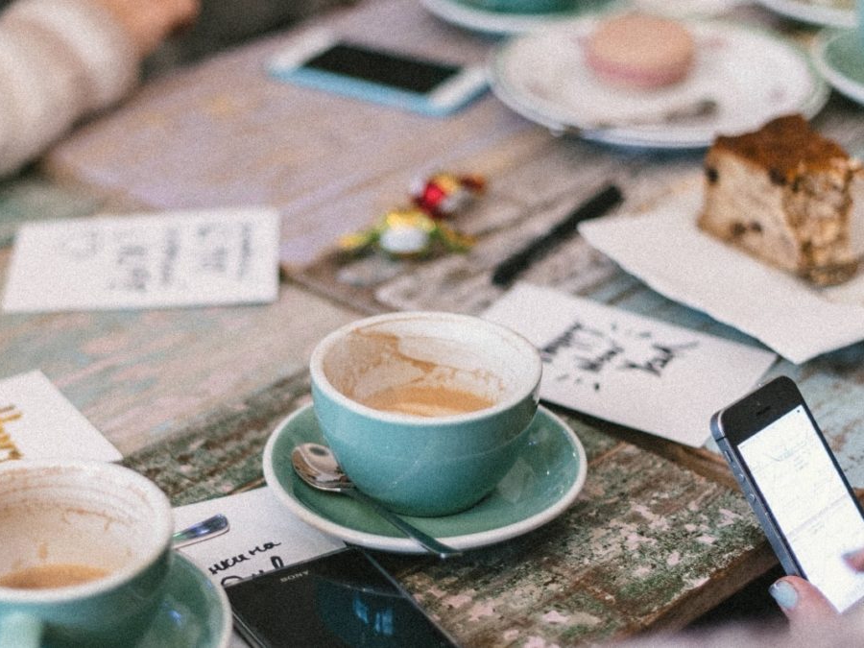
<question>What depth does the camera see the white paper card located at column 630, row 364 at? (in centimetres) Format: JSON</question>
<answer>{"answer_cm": 82.8}</answer>
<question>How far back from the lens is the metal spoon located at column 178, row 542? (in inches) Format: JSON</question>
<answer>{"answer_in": 27.2}</answer>
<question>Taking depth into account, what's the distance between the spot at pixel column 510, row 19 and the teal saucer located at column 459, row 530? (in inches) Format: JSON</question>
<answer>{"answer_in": 25.7}</answer>
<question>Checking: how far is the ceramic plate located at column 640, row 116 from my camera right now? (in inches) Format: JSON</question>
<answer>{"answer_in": 42.6}</answer>
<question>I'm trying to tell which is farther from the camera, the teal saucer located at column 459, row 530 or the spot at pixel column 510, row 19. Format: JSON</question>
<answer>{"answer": "spot at pixel column 510, row 19"}</answer>
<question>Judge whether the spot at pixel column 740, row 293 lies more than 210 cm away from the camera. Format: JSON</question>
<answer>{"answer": false}</answer>
